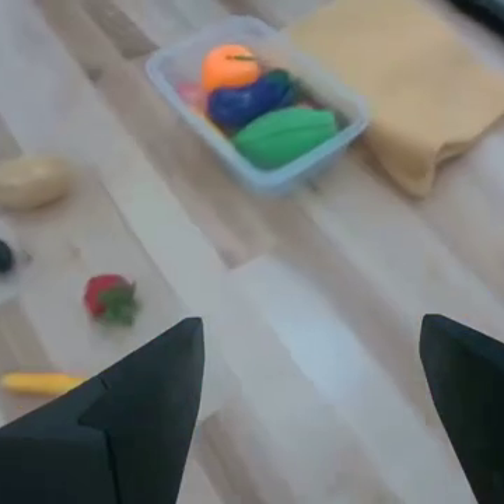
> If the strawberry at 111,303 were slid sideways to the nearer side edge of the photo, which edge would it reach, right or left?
left
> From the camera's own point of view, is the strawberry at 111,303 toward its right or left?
left
